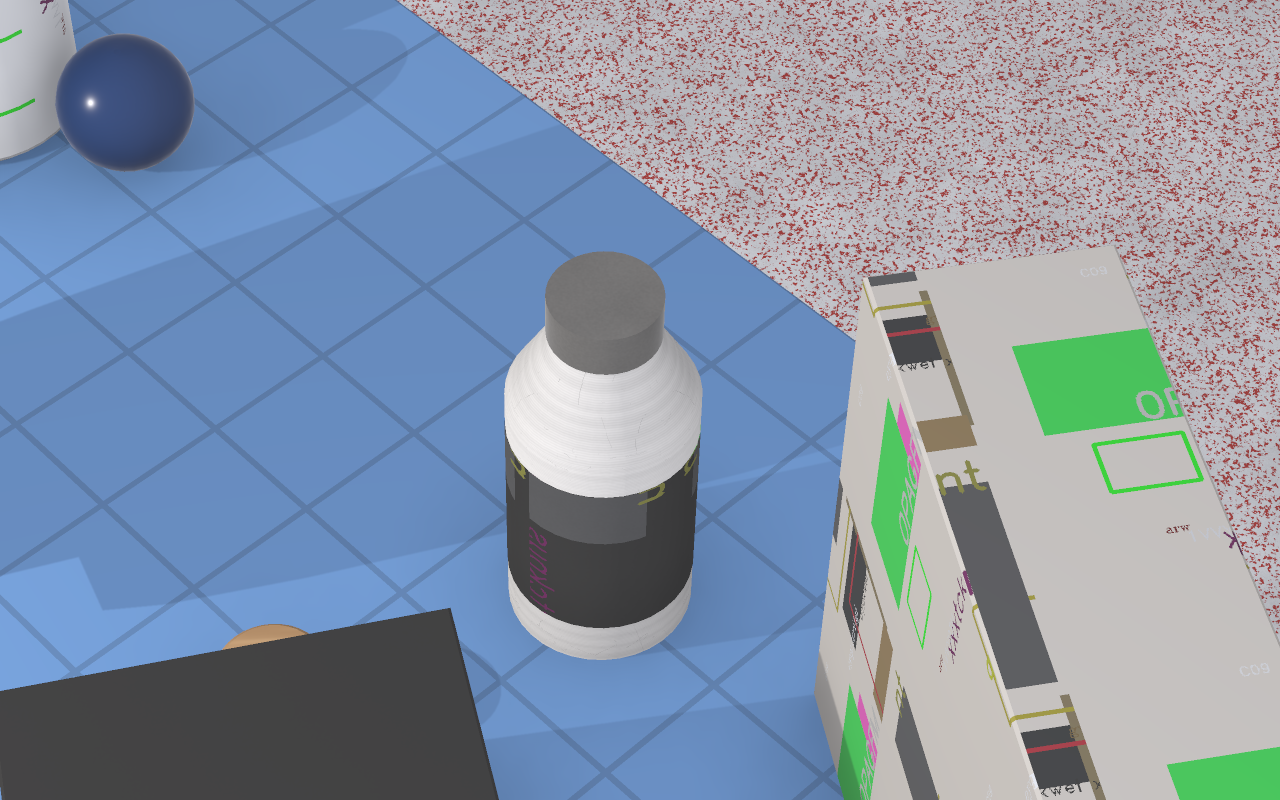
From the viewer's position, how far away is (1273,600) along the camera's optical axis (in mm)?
1719

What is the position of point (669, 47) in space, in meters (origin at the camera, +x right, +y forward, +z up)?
(0.021, 2.021, 0.247)

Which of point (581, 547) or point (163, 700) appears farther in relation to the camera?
point (581, 547)

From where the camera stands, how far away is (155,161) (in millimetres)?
898

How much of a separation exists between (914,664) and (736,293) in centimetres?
24.3

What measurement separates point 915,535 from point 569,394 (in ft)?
0.387

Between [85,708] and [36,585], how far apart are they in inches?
4.28

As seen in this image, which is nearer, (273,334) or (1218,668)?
(1218,668)

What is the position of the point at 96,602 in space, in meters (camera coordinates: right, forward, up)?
(-0.151, 0.803, -0.056)

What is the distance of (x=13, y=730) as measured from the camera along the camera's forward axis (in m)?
0.701

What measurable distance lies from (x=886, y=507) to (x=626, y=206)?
0.260 metres

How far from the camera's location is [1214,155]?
1963 mm

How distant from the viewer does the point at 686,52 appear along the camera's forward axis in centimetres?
201.8

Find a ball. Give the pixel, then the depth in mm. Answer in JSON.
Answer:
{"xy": [125, 102], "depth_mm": 880}

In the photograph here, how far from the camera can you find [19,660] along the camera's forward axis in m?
0.790

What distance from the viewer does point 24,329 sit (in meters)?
0.868

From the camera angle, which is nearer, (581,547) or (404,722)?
(404,722)

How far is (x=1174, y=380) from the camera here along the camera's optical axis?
6.005 feet
